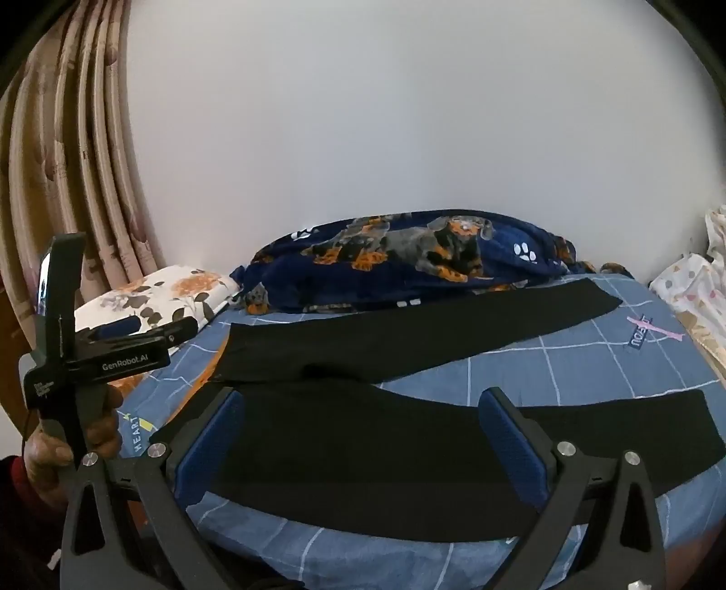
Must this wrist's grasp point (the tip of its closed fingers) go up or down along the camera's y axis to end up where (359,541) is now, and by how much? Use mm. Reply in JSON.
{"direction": "down", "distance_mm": 178}

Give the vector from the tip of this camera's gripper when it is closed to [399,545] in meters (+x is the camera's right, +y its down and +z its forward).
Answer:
(0.032, 0.174, 0.051)

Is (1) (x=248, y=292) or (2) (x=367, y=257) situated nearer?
(2) (x=367, y=257)

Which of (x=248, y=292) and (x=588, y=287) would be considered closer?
(x=588, y=287)

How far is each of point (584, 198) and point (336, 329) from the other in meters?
0.707

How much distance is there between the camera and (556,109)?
16.89 inches

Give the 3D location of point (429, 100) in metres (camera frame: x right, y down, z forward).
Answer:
(0.162, -0.498, 0.523)

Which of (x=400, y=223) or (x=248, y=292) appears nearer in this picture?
(x=400, y=223)

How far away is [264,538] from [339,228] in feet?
2.192

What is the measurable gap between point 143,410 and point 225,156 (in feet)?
2.450

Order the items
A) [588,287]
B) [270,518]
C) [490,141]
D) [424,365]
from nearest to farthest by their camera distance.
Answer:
[270,518] → [424,365] → [588,287] → [490,141]

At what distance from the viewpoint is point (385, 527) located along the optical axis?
0.655 ft

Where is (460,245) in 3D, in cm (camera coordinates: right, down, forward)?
(19.8, -12.5, 52.7)

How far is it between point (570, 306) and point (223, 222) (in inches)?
39.13

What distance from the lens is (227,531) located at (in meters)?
0.205

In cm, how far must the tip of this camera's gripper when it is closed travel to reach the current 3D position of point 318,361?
30.4

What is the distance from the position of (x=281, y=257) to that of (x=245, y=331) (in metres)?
0.235

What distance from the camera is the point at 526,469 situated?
6.5cm

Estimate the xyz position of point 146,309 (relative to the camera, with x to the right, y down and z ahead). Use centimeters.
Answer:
(-62.9, 0.3, 64.3)

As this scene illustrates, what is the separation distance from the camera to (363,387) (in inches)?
14.57

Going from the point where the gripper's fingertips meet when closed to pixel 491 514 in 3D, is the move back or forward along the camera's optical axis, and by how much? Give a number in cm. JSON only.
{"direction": "forward", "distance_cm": 5.4}

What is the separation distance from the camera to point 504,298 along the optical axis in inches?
19.80

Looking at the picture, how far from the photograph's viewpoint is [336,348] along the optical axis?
473 mm

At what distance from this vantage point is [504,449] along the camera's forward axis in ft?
0.267

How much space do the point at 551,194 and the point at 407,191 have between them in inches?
14.93

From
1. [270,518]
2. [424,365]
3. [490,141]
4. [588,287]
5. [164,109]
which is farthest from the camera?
[164,109]

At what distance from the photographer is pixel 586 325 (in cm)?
37.3
